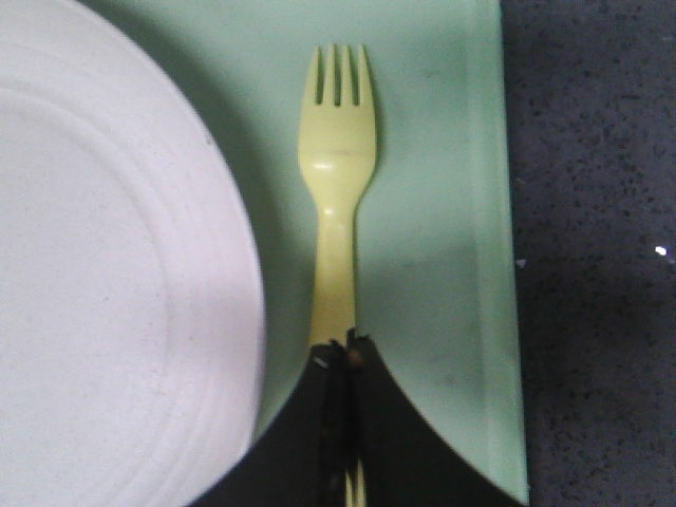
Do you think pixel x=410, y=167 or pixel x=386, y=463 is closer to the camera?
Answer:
Pixel x=386, y=463
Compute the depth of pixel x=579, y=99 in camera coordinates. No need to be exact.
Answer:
18 cm
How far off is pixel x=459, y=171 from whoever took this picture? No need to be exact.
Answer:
18 cm
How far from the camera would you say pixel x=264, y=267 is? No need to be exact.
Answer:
18 cm
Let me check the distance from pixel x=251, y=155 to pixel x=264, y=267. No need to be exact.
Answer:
4 cm
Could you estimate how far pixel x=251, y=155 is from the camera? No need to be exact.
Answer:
18 cm
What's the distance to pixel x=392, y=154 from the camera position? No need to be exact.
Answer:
18 cm
